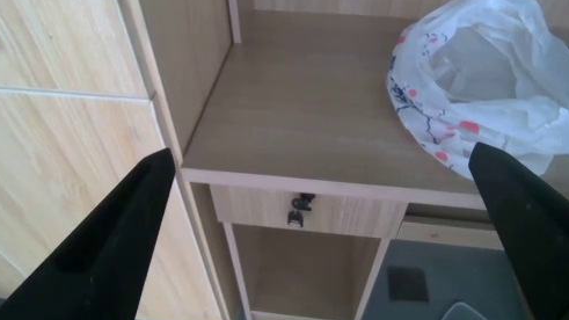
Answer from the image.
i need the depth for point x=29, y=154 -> Point x=29, y=154 sits about 0.52 m away.
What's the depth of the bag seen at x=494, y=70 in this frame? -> Depth: 0.62 m.
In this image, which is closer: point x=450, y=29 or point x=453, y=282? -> Pretty sure it's point x=450, y=29.
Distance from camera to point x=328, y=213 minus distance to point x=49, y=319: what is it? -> 0.48 m.
